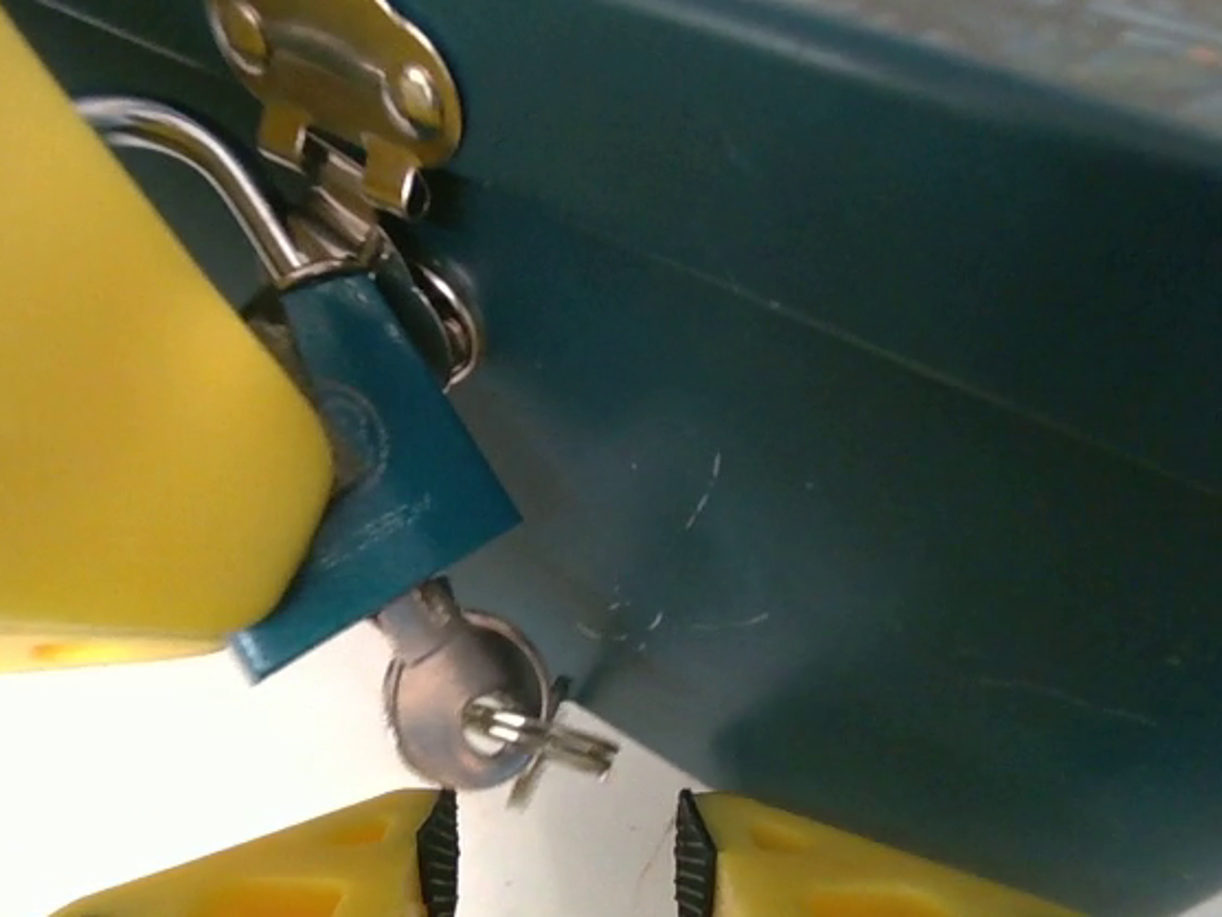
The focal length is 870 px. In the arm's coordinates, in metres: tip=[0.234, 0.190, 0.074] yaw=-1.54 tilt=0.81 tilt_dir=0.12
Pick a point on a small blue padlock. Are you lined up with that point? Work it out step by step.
Small blue padlock: pixel (380, 472)
Spot straight below the gripper: (595, 833)
Gap right in the image ≈ -0.012 m
Gap up in the image ≈ 0.027 m
Image right, in the arm's axes = (cos(yaw), sin(yaw)) = (cos(-1.54), sin(-1.54)) = (0.031, -1.000)
Image up, in the arm's axes = (-sin(yaw), cos(yaw)) = (1.000, 0.031)
Move = gap right * image right + gap up * image up = -0.012 * (0.031, -1.000) + 0.027 * (1.000, 0.031) = (0.027, 0.013) m
Goal = tip + move = (0.234, 0.190) + (0.027, 0.013) = (0.261, 0.203) m
Length of the move = sqrt(0.027^2 + 0.013^2) = 0.030 m
Lined up (within 0.02 m)? 0.030 >= 0.02, so no
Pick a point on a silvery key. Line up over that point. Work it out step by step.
Silvery key: pixel (461, 698)
Spot straight below the gripper: (595, 833)
Gap right in the image ≈ -0.010 m
Gap up in the image ≈ 0.013 m
Image right, in the arm's axes = (cos(yaw), sin(yaw)) = (cos(-1.54), sin(-1.54)) = (0.031, -1.000)
Image up, in the arm's axes = (-sin(yaw), cos(yaw)) = (1.000, 0.031)
Move = gap right * image right + gap up * image up = -0.010 * (0.031, -1.000) + 0.013 * (1.000, 0.031) = (0.013, 0.010) m
Goal = tip + move = (0.234, 0.190) + (0.013, 0.010) = (0.247, 0.200) m
Length of the move = sqrt(0.013^2 + 0.010^2) = 0.016 m
Lined up before the move (within 0.02 m)? 0.016 < 0.02, so yes
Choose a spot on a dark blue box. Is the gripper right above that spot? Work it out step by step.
Dark blue box: pixel (889, 374)
Spot straight below the gripper: (595, 833)
Gap right in the image ≈ 0.025 m
Gap up in the image ≈ 0.029 m
Image right, in the arm's axes = (cos(yaw), sin(yaw)) = (cos(-1.54), sin(-1.54)) = (0.031, -1.000)
Image up, in the arm's axes = (-sin(yaw), cos(yaw)) = (1.000, 0.031)
Move = gap right * image right + gap up * image up = 0.025 * (0.031, -1.000) + 0.029 * (1.000, 0.031) = (0.030, -0.024) m
Goal = tip + move = (0.234, 0.190) + (0.030, -0.024) = (0.264, 0.166) m
Length of the move = sqrt(0.030^2 + (-0.024)^2) = 0.038 m
Lined up (within 0.02 m)? 0.038 >= 0.02, so no
